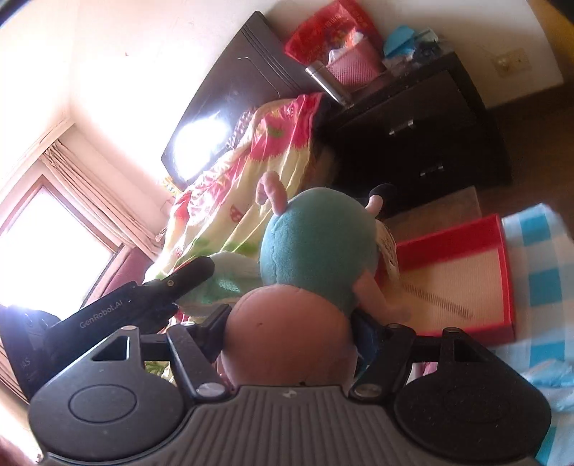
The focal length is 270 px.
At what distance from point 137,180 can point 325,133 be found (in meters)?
2.53

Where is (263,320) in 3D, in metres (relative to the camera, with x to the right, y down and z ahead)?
(-0.009, 0.027, 0.098)

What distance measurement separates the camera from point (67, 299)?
2092mm

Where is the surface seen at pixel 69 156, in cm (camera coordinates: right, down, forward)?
(-253.6, -107.5, 217.3)

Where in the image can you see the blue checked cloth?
[538, 258]

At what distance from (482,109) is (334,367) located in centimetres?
80.6

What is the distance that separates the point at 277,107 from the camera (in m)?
1.00

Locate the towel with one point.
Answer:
(230, 278)

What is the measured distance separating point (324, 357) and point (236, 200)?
0.86m

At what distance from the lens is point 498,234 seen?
34.0 centimetres

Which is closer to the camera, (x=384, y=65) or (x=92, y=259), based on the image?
(x=384, y=65)

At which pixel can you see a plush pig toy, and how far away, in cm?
(316,251), 11.0 cm

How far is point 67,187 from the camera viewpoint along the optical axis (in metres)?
2.10

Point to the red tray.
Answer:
(504, 272)

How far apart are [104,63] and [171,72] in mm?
786

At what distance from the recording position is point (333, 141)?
872 millimetres

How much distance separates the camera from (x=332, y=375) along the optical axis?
9.7 centimetres

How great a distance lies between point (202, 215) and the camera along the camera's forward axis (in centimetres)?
129.0

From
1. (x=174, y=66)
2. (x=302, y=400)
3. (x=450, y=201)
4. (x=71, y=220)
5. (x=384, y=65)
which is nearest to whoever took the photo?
(x=302, y=400)

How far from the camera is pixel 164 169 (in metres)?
2.10

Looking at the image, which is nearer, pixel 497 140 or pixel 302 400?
pixel 302 400
